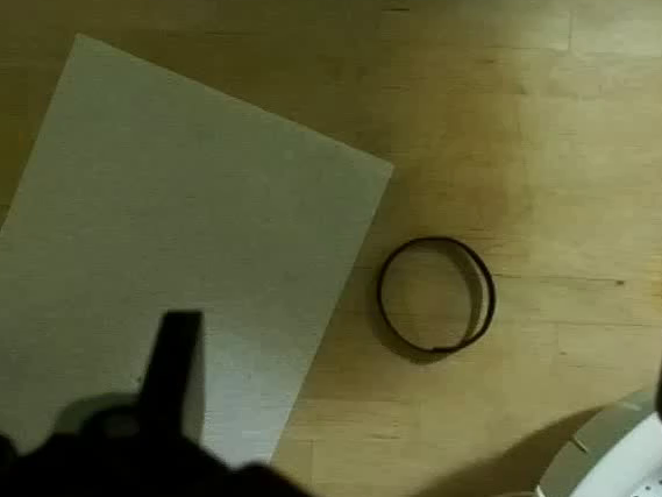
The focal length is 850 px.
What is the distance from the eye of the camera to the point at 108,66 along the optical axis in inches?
16.99

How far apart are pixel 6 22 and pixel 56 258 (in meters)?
0.12

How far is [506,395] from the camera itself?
1.513ft

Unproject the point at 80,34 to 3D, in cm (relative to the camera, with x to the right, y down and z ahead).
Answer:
(-12.8, -11.0, 43.0)

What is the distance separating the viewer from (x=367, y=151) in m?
0.44

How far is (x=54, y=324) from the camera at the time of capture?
0.44 metres

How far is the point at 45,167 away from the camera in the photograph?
17.06 inches

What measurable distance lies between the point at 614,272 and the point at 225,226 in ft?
0.68

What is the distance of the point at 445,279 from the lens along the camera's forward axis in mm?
451

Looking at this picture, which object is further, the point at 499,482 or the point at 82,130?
the point at 499,482

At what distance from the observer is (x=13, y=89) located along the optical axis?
1.409ft

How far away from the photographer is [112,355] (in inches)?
17.41

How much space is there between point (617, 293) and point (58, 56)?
0.32m

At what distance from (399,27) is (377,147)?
62mm

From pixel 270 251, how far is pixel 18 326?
0.14 m

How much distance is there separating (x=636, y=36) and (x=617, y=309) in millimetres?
141

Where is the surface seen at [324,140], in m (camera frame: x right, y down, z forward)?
(-0.004, -0.056, 0.441)

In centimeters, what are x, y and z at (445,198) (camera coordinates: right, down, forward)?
(5.9, -2.6, 44.9)

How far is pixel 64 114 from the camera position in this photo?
17.00 inches
